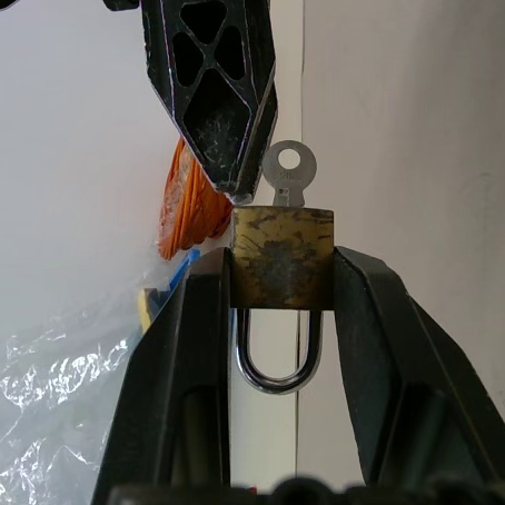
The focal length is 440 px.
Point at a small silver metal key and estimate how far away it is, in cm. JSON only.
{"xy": [290, 182], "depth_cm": 10.3}
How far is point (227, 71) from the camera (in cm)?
9.8
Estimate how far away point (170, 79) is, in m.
0.097
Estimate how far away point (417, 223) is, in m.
0.228
